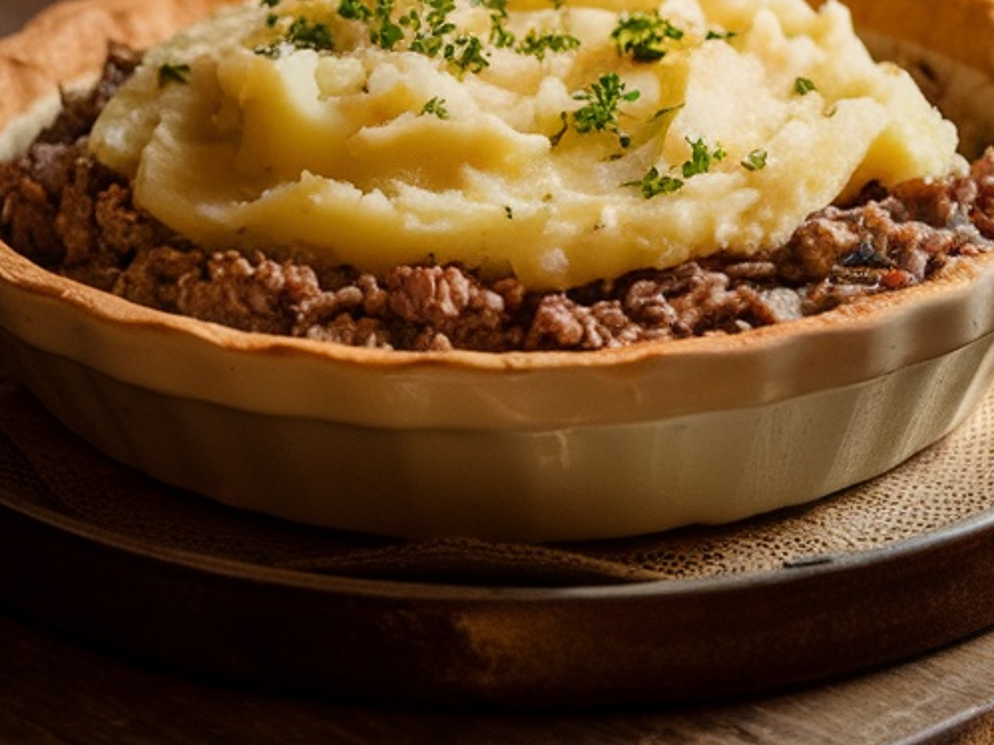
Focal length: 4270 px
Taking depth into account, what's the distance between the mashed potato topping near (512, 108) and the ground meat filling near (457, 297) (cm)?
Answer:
6.3
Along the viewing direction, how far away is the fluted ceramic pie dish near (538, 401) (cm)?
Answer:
87.4
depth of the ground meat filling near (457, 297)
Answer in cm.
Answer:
90.2
